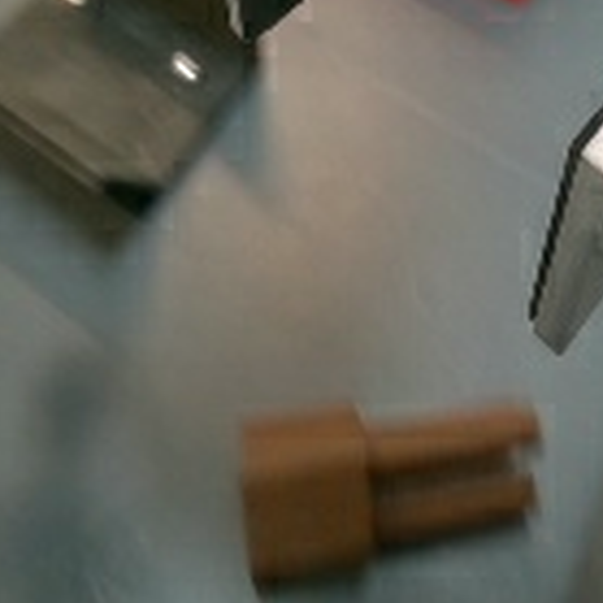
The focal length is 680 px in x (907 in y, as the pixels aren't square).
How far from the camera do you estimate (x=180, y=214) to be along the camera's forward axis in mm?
305

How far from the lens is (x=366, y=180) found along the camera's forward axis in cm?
30.9

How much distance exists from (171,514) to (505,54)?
0.234 m

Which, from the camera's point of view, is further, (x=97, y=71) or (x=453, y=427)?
(x=97, y=71)

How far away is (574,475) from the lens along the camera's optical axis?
247 millimetres

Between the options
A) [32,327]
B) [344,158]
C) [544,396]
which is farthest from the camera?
[344,158]

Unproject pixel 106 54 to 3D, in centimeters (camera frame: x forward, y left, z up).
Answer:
(33.8, 9.5, 9.1)

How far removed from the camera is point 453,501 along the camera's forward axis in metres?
0.231

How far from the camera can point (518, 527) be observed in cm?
24.0

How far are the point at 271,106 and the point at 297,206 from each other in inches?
1.92

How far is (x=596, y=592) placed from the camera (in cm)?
21.4

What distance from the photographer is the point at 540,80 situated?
1.085 feet

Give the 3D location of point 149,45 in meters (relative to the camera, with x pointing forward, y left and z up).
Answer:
(0.339, 0.074, 0.095)

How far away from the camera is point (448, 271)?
0.286 m

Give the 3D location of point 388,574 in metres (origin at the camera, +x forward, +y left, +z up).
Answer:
(0.236, -0.031, -0.071)

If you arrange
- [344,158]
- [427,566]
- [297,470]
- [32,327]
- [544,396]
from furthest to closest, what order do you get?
[344,158] > [32,327] > [544,396] > [427,566] > [297,470]

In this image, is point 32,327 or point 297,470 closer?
point 297,470

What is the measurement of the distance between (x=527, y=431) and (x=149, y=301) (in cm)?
15.6

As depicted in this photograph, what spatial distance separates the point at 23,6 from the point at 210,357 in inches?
7.28

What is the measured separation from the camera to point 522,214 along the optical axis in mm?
297

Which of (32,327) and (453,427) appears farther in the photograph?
(32,327)

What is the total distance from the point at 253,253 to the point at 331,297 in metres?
0.037

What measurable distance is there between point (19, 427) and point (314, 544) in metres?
0.121
